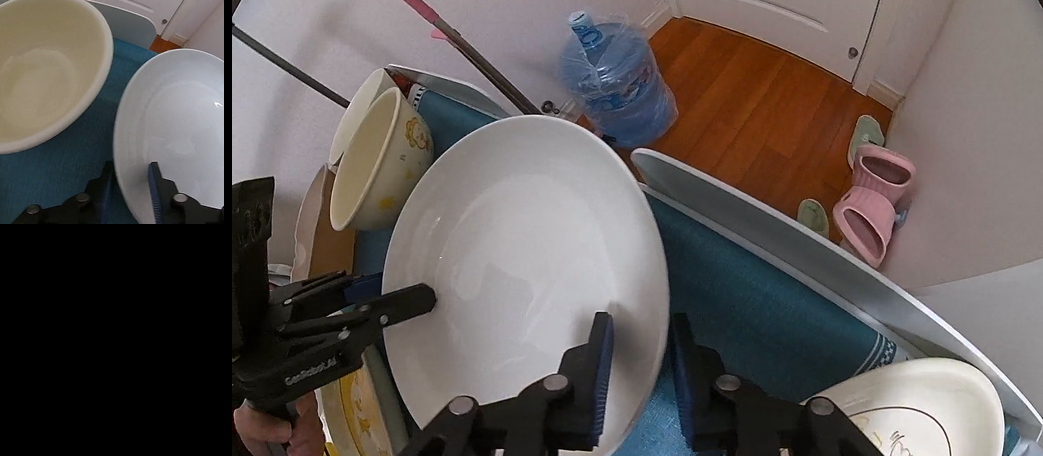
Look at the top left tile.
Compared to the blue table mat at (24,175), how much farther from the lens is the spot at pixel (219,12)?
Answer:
56.6 cm
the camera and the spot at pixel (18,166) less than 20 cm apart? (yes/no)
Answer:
Yes
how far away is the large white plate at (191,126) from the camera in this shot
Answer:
14.4 cm
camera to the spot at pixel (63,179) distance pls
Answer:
15.1 cm
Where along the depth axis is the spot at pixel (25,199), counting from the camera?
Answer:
13.7 cm
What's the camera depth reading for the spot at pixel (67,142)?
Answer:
16.3 cm
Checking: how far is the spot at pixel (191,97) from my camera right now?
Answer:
15.0 cm
